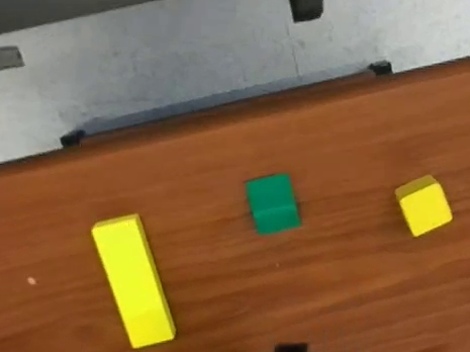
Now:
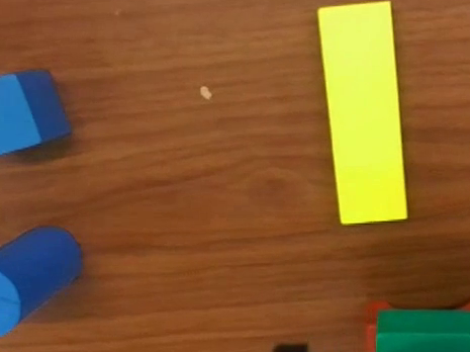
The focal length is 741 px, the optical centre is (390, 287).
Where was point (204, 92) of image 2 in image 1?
[30, 280]
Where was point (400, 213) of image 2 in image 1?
[170, 335]
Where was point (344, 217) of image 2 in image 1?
[133, 343]
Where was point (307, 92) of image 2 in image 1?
[96, 271]
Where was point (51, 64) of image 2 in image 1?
out of view
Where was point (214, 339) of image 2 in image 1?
out of view
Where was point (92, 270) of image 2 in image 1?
out of view
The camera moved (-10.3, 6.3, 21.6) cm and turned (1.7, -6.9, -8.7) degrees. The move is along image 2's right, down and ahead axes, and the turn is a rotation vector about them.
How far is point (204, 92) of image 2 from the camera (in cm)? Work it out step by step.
Match in image 1: (30, 280)
Lens distortion: small
Corrected for the turn = (30, 280) rotated by (-1.7, 6.9, 8.7) degrees = (138, 257)
Shift in y = 257 − 92 = 165 px
Pixels from centre = 257 − 287 = -30 px
Depth = (focal length × move down − pixels from centre × move ahead) / shift = (741 × 6.3 − (-30) × 21.6) / 165 = (4668.3 − (-648)) / 165 = 5316.3 / 165 = 32.2 cm
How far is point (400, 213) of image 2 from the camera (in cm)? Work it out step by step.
Match in image 1: (170, 335)
Lens distortion: small
Corrected for the turn = (170, 335) rotated by (-1.7, 6.9, 8.7) degrees = (257, 329)
Shift in x = 257 − 400 = -143 px
Pixels from centre = 257 − 390 = -133 px
Depth = (focal length × move right − pixels from centre × move ahead) / shift = (741 × (-10.3) − (-133) × 21.6) / (-143) = (-7632.3 − (-2872.8)) / (-143) = -4759.5 / (-143) = 33.3 cm
